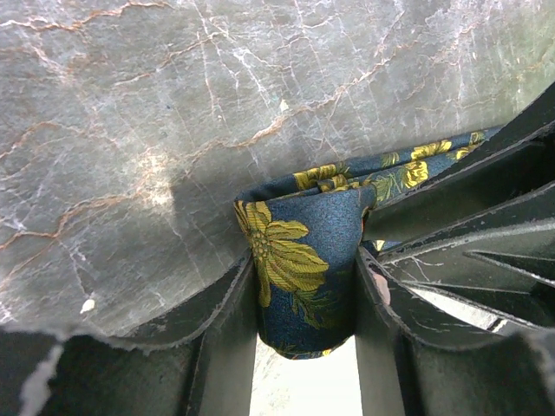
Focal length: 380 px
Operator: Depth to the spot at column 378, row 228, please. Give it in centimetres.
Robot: Somewhere near 15 centimetres.
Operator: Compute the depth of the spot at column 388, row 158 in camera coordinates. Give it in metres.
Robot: Close to 0.20 metres.
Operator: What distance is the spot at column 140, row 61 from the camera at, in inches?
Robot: 5 inches, roughly.
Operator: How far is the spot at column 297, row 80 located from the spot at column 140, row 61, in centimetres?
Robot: The distance is about 7 centimetres.
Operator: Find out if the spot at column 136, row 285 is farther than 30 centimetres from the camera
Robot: no
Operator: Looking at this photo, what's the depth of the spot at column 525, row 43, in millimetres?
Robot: Roughly 291 millimetres from the viewpoint.
